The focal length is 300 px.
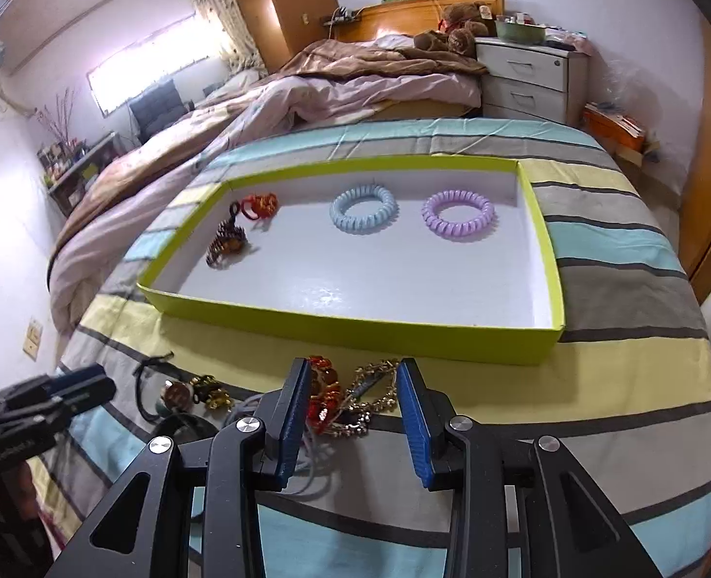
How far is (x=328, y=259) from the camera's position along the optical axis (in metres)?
0.20

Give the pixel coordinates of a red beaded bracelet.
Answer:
(323, 396)

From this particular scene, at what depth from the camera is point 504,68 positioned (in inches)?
32.09

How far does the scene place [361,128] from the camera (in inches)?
14.25

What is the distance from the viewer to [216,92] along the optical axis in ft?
6.51

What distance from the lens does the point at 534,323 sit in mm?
140

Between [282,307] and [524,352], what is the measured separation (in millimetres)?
141

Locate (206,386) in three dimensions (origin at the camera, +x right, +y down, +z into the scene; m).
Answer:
(-0.084, 0.055, 0.148)

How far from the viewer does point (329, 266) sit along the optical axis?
200 millimetres

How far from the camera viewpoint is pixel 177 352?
18.3cm

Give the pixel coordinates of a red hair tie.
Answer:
[258, 205]

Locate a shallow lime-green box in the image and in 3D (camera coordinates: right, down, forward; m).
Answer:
[354,328], at (-0.001, 0.018, 0.135)

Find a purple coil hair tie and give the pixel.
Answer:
(458, 215)

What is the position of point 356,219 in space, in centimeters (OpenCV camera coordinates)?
(0.1, -5.1, 21.5)

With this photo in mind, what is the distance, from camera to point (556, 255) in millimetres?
165

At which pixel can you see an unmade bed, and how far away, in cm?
(305, 92), 70.6 cm

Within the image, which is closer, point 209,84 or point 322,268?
point 322,268

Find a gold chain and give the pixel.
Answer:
[378, 389]

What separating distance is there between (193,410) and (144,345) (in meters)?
0.09

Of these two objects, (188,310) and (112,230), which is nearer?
(188,310)

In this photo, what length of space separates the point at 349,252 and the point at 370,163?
3.31 inches

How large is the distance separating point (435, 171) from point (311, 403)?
189 mm
